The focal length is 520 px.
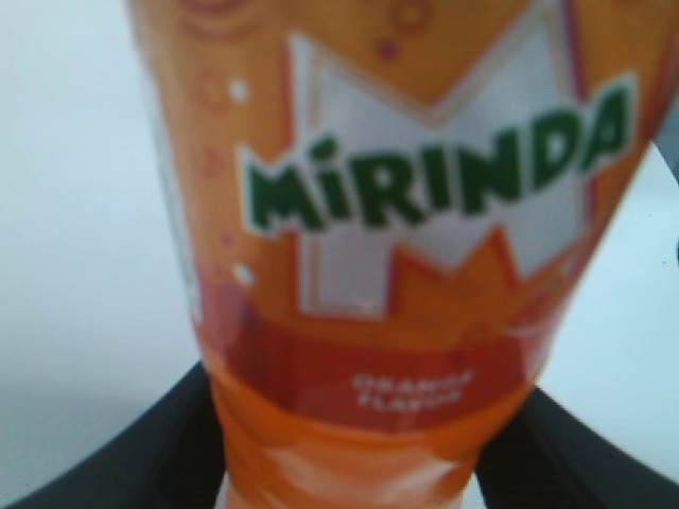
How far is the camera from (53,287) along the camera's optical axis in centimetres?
21.0

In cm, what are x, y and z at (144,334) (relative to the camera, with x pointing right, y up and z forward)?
(-7.4, -3.7, 19.8)

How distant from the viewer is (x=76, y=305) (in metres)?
0.20

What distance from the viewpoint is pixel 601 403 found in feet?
0.64

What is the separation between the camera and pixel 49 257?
0.22 m

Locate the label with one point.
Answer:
(424, 191)

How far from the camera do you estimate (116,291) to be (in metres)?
0.21

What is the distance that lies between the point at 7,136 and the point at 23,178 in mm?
44

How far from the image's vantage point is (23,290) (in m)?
0.21

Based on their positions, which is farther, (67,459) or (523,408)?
(67,459)

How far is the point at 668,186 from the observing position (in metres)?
0.29

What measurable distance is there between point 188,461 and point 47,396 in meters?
0.11

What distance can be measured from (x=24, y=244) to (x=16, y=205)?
30 mm

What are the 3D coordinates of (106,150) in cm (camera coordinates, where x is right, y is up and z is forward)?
(-12.6, 4.7, 28.3)

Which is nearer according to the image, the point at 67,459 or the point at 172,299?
the point at 67,459

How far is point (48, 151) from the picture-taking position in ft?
0.92

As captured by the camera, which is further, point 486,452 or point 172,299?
point 172,299

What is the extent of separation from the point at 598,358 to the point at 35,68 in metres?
0.37
